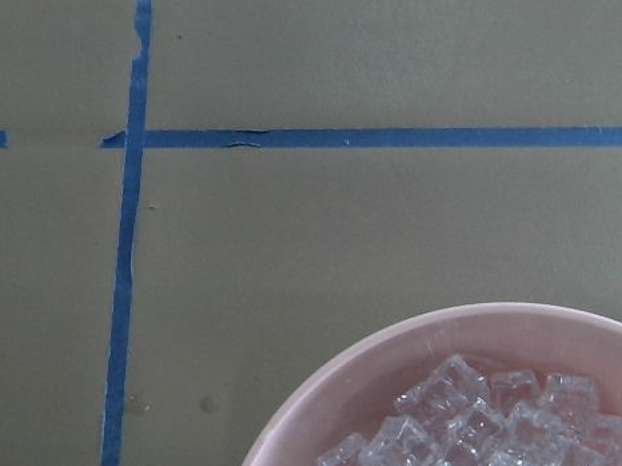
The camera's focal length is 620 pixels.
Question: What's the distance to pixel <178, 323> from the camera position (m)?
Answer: 0.316 m or so.

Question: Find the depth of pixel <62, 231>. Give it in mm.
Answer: It's roughly 330 mm from the lens.

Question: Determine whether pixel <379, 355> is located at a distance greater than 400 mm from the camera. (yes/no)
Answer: no

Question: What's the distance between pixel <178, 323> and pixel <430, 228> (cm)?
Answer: Roughly 13.8 cm in a straight line.

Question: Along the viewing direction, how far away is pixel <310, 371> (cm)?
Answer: About 30.7 cm from the camera.

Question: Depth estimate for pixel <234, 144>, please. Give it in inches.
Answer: Its depth is about 13.1 in.

